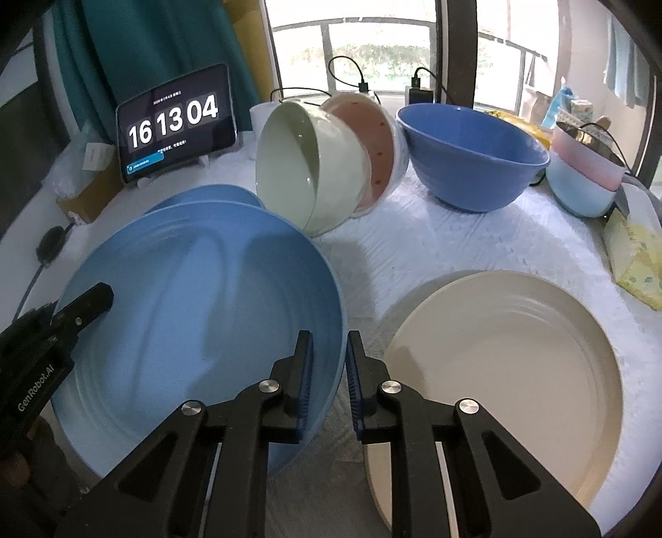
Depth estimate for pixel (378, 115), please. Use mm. 178 millimeters
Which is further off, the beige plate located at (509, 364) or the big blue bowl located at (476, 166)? The big blue bowl
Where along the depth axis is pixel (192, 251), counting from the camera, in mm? 178 millimeters
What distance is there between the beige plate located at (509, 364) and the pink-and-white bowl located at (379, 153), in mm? 186 millimeters
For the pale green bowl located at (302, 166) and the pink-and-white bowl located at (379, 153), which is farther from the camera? The pale green bowl
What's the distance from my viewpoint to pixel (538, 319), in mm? 145 millimeters
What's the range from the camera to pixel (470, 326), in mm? 153 millimeters
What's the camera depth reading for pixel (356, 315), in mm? 173 millimeters
